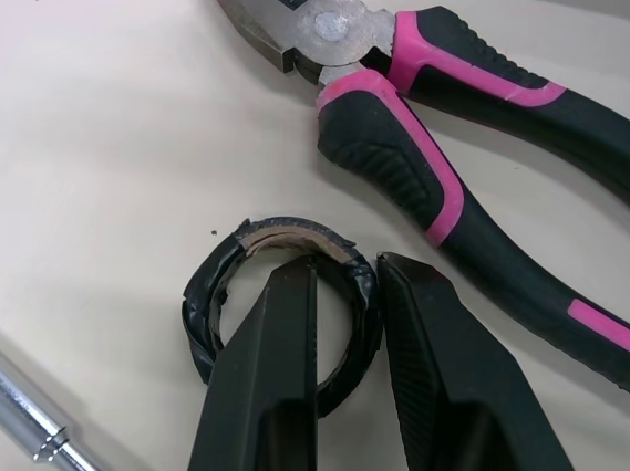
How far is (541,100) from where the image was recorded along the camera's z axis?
9.8 centimetres

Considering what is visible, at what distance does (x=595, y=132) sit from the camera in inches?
3.84

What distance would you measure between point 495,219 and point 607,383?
4.3 cm

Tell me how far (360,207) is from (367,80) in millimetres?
30

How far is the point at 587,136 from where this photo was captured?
0.098 meters

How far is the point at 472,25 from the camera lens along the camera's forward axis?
0.116m

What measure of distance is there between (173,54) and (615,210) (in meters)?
0.121

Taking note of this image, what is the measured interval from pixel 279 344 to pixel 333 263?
0.033 metres

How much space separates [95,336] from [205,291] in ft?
0.104

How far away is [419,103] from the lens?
11.4 cm

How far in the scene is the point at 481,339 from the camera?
0.068 meters

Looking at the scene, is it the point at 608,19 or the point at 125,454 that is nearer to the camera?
the point at 125,454

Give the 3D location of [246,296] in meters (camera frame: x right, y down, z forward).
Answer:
(-0.016, 0.015, 0.101)

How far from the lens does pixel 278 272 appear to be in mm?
88

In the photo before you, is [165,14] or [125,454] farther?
[165,14]

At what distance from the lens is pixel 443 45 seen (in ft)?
0.329

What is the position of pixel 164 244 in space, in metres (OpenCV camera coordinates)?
(-0.037, 0.002, 0.106)

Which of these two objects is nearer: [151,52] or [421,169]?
[421,169]

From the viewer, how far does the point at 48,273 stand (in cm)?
10.6

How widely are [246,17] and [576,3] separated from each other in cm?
8.9

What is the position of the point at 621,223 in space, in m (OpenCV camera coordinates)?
(0.073, -0.003, 0.101)
